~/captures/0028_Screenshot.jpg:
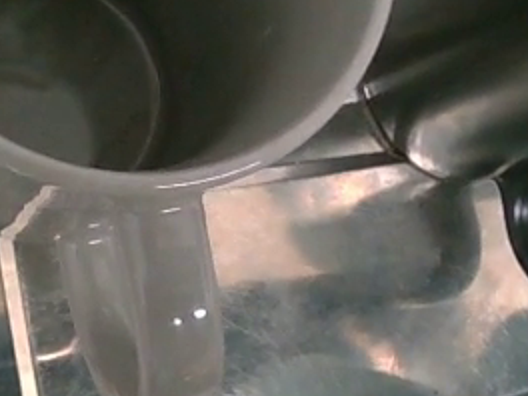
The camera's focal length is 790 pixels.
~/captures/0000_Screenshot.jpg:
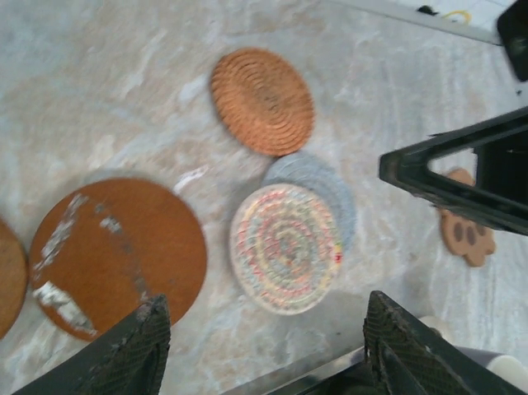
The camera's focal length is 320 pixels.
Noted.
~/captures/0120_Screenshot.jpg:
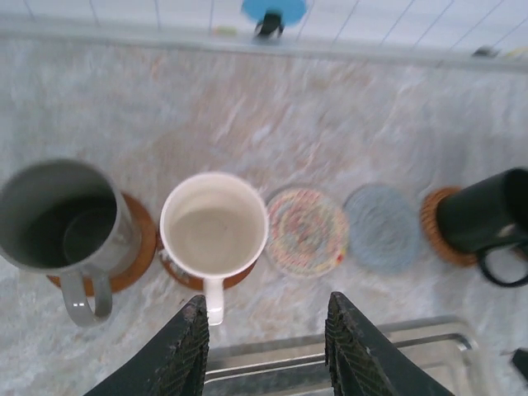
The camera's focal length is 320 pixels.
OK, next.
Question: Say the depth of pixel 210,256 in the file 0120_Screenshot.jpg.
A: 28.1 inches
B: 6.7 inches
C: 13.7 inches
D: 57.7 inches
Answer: C

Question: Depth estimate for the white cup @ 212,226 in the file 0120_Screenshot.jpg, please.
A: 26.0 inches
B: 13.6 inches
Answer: B

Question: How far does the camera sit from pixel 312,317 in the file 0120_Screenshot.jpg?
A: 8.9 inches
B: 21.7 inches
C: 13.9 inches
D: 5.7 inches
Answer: C

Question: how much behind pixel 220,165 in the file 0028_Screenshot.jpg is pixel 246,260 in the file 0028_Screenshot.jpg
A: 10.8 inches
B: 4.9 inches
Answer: B

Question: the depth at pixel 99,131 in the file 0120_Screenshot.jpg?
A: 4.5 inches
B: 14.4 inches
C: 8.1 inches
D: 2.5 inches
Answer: B

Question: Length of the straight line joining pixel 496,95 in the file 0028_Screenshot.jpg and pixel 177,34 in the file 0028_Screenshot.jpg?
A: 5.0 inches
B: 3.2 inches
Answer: B

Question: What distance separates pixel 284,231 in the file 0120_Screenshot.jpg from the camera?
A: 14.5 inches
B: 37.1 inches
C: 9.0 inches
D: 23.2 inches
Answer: A

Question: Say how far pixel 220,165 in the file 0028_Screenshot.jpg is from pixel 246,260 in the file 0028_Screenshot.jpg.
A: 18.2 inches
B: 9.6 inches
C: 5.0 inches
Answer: C

